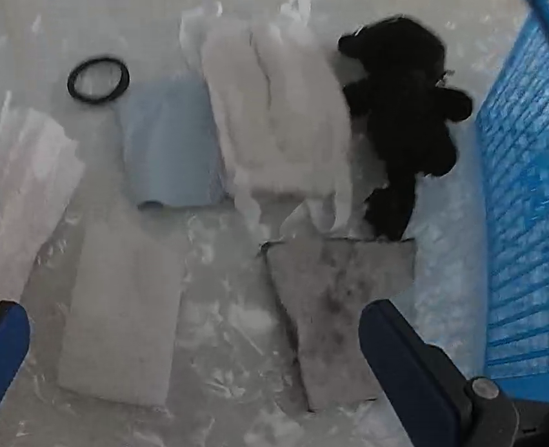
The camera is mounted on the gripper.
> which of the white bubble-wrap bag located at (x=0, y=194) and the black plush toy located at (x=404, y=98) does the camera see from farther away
The black plush toy
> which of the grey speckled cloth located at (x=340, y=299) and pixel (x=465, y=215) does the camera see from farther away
Pixel (x=465, y=215)
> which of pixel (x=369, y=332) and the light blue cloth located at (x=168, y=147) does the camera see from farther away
The light blue cloth located at (x=168, y=147)
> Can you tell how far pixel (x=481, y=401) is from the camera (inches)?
2.8 inches
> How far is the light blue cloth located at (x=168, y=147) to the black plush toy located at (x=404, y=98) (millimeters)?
155 millimeters
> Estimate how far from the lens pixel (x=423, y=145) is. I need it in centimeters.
22.9 centimeters
